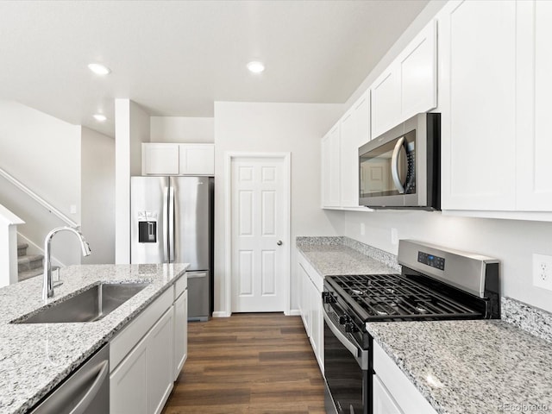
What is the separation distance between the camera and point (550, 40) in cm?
77

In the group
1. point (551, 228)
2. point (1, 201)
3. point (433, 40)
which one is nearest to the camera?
point (551, 228)

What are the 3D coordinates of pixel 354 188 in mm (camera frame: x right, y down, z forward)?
(635, -151, 2389)

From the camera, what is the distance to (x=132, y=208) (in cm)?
350

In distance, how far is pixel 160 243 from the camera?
3.47 m

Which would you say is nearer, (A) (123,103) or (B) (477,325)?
(B) (477,325)

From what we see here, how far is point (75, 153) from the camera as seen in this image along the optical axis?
4969 mm

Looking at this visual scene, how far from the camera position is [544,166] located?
0.79m

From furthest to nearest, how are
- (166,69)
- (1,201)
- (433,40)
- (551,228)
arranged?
(1,201) > (166,69) > (433,40) > (551,228)

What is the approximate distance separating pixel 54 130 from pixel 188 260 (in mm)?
3628

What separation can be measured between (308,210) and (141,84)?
239 centimetres

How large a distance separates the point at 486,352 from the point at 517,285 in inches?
15.5

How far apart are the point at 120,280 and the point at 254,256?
76.4 inches

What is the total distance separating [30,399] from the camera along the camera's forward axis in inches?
30.9

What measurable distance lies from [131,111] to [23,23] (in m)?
1.56

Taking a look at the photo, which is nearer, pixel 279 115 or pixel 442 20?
pixel 442 20

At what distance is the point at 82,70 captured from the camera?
2.81 metres

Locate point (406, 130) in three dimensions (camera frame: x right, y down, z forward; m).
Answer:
(0.62, -0.36, 1.40)

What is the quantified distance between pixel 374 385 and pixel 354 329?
9.2 inches

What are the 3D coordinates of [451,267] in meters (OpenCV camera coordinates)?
(0.90, 0.31, 1.50)

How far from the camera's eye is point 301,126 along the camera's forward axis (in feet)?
12.4

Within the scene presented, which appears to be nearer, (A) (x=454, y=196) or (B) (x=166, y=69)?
(A) (x=454, y=196)

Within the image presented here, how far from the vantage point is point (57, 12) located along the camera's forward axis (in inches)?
78.0
